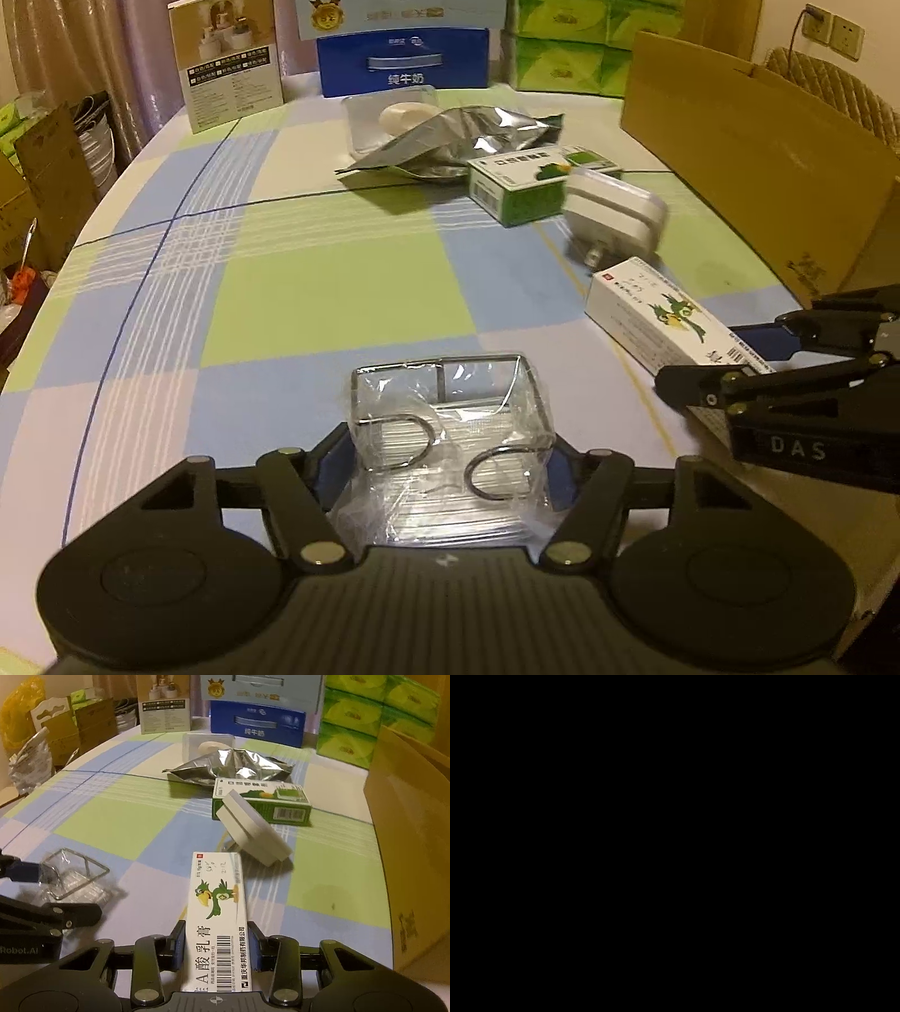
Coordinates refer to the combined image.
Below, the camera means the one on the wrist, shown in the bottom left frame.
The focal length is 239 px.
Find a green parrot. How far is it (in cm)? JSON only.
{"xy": [218, 913], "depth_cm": 13.9}
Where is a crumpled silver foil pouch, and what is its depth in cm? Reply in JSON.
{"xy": [235, 769], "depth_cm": 31.7}
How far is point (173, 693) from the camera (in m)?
0.458
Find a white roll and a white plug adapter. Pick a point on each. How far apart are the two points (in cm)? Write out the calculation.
White roll: pixel (208, 742), depth ≈ 34.2 cm
White plug adapter: pixel (253, 831), depth ≈ 18.0 cm
Gap across the image ≈ 17.9 cm
Depth gap = 34.2 - 18.0 = 16.2 cm
Total distance = √(gap across the image² + depth gap²) = √(17.9² + 16.2²) = 24.1 cm
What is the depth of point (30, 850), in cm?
23.7
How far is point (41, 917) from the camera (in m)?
0.109
